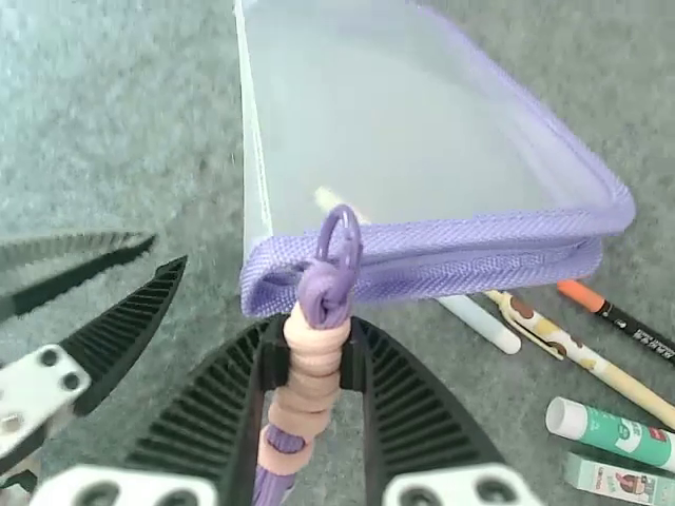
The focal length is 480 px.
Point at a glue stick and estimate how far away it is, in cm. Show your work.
Location: (606, 427)
Edge pixels: (607, 450), (618, 416)
Apparent size = sqrt((618 - 607)^2 + (450 - 416)^2) = 36 px
Actual size: about 1.9 cm
Depth = focal length * actual size / apparent size = 480 * 1.9 / 36 = 25.3 cm
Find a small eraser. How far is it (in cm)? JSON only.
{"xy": [617, 480], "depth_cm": 25.9}
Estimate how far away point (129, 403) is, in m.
0.272
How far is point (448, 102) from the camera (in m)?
0.282
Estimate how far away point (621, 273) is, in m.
0.284
